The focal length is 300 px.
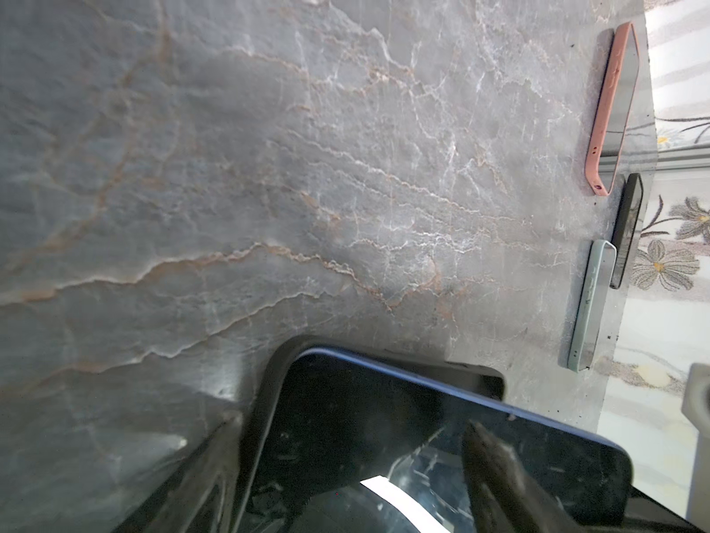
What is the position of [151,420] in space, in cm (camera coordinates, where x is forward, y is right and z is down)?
(8.1, -5.6, 4.0)

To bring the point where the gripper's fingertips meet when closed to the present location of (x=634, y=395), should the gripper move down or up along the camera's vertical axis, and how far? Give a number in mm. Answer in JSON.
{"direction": "down", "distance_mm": 191}

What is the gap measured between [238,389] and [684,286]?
2.781 ft

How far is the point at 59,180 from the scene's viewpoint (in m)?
0.06

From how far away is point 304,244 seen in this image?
0.10 metres

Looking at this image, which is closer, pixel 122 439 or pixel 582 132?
pixel 122 439

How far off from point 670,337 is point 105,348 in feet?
2.83

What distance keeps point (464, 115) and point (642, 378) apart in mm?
740

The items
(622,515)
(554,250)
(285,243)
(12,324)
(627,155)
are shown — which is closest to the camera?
(12,324)

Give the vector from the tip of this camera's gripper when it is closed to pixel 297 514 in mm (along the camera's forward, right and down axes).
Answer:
(10, -17, 31)

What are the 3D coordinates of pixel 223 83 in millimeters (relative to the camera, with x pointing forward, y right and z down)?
(81, -37, -47)

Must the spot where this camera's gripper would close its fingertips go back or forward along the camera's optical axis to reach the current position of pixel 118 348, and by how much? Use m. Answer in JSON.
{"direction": "back", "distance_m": 0.021}

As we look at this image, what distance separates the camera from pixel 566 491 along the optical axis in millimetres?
117

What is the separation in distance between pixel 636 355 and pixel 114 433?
0.85m

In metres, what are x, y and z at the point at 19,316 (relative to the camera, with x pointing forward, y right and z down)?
(0.062, -0.072, 0.010)

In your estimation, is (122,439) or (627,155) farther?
(627,155)

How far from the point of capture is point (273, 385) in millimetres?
99

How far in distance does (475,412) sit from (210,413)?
0.09 metres

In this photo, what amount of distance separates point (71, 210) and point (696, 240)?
91.4 centimetres

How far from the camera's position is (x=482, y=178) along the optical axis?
17.7cm

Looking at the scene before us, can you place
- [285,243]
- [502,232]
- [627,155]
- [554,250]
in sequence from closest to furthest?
1. [285,243]
2. [502,232]
3. [554,250]
4. [627,155]

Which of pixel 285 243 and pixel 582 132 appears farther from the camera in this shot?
pixel 582 132

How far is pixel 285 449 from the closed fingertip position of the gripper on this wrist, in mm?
22

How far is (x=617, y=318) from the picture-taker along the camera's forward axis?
0.54m

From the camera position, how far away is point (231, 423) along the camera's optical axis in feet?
0.30

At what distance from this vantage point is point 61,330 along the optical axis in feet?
0.22

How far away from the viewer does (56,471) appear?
70 millimetres
